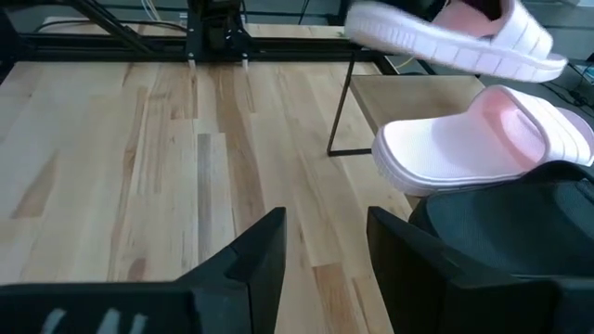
- What distance is the light wood board seen at x=155, y=152 from the camera at? No need to be exact. Answer in a sentence.
- It's roughly 447 millimetres from the lens.
